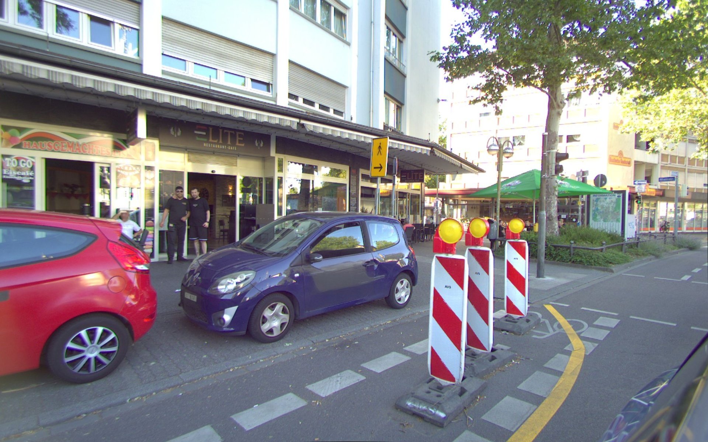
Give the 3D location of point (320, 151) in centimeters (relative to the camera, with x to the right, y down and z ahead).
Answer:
(-98, -213, 1236)

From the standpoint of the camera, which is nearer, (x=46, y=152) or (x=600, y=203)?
(x=46, y=152)

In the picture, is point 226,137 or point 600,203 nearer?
point 226,137

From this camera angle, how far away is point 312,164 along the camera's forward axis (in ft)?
41.4

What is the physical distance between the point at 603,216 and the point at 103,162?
17.8 metres

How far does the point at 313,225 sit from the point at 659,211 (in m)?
40.1

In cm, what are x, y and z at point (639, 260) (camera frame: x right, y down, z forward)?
(887, 128, 1119)

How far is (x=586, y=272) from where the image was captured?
915cm

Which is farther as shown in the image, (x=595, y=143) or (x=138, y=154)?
(x=595, y=143)

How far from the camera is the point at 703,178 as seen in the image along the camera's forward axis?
36.0m

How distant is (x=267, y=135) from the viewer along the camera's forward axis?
418 inches

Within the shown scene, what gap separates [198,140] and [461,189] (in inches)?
1049

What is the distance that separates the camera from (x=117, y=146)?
26.7ft

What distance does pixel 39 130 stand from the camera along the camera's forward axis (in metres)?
7.30

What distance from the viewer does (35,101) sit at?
7234mm

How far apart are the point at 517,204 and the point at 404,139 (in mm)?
31501

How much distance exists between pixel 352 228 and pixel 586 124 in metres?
31.3

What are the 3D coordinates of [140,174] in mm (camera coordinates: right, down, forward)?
(-4842, -938, 8502)

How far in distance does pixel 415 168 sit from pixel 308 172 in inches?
278

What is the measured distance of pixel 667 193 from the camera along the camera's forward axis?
2890 cm

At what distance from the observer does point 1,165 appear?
22.7ft

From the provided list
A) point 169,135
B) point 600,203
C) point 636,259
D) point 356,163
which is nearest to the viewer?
point 169,135

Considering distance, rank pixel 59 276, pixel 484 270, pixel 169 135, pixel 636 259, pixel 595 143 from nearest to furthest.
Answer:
pixel 59 276 < pixel 169 135 < pixel 484 270 < pixel 636 259 < pixel 595 143
